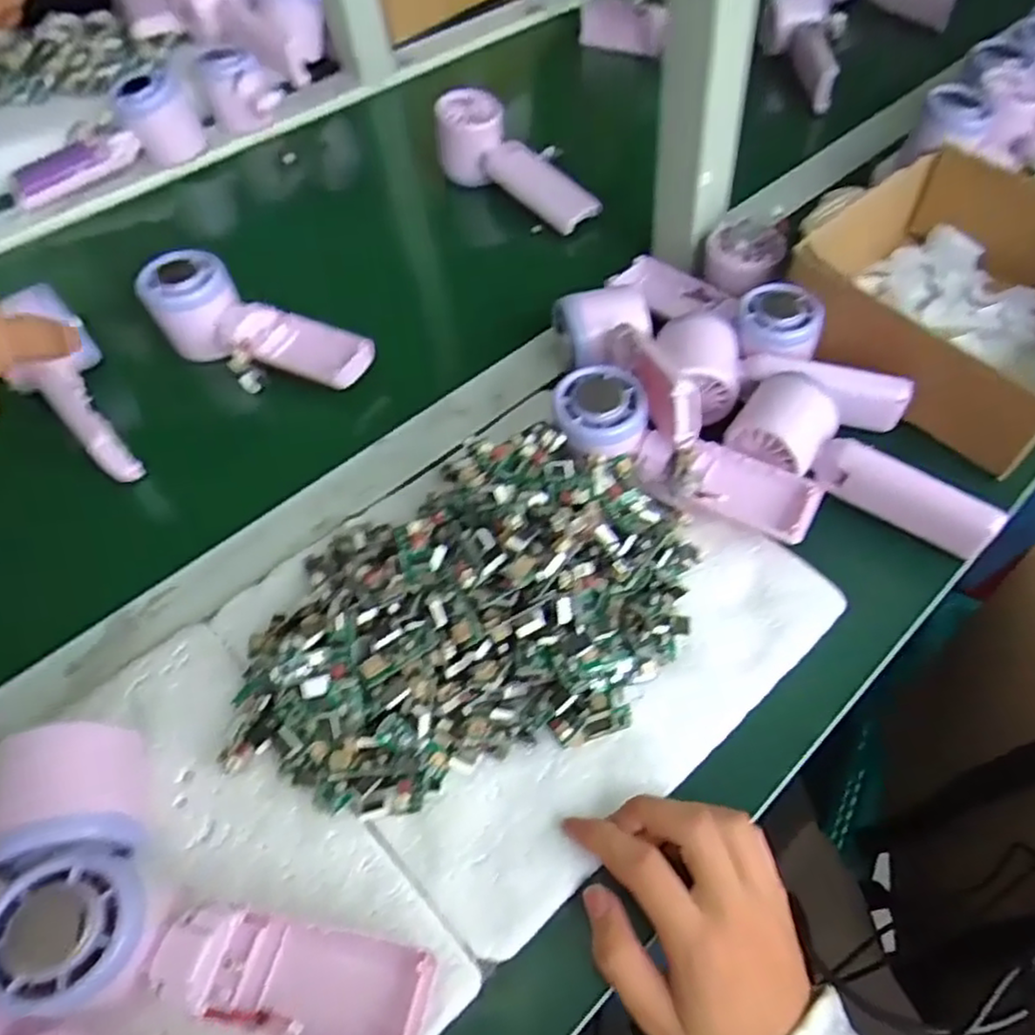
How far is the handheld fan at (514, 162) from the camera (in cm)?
59.7
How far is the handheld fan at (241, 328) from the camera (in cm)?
48.9
